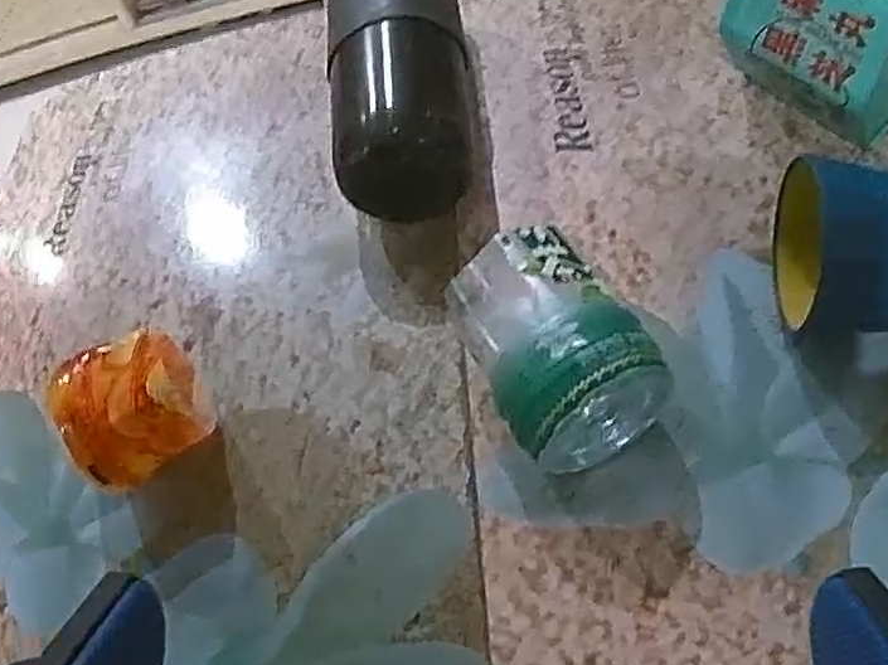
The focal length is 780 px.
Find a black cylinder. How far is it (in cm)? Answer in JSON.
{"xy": [397, 69], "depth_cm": 34.8}
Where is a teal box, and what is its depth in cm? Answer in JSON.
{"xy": [831, 13], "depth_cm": 31.3}
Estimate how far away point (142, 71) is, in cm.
49.7
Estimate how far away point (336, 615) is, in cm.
29.3
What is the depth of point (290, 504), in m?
0.319
